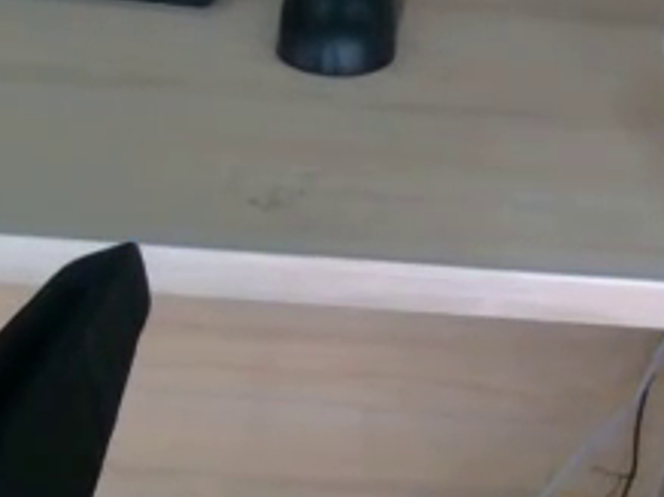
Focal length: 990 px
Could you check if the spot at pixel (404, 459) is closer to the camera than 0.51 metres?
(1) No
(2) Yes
1
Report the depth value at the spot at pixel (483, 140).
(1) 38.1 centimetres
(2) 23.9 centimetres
1
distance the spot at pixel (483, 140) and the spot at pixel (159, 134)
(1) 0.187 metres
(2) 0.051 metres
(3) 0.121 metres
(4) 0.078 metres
3
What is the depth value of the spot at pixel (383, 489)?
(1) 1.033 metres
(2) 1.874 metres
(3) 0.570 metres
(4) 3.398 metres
1
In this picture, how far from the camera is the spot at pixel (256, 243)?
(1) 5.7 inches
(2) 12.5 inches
2
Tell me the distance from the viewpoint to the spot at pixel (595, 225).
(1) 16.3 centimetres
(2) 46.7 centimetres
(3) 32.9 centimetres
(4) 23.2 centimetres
3
